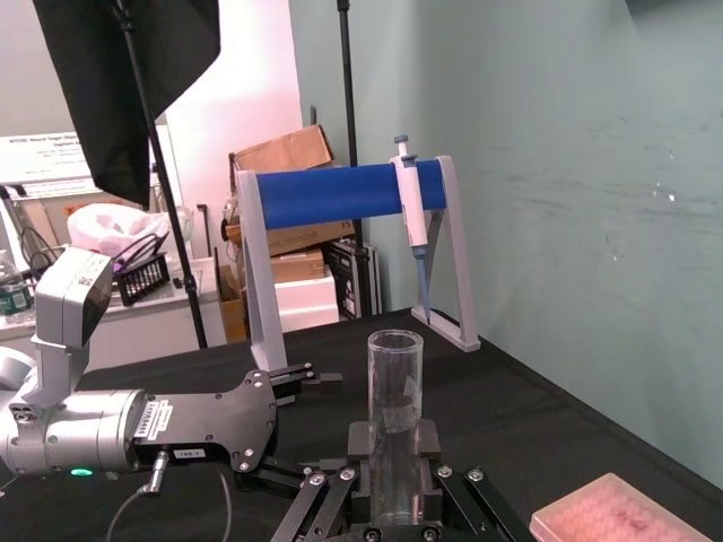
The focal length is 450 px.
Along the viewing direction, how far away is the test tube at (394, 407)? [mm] The test tube at (394, 407) is at a depth of 148 mm.
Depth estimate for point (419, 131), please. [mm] The estimated depth of point (419, 131) from the camera is 1314 mm.
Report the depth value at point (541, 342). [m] In camera coordinates, point (541, 342) has a depth of 0.983 m.
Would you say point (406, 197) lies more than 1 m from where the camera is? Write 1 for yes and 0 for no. 0
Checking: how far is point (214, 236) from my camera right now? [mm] The depth of point (214, 236) is 2551 mm.
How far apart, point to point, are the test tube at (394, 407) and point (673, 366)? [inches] The test tube at (394, 407) and point (673, 366) are 28.8 in apart.
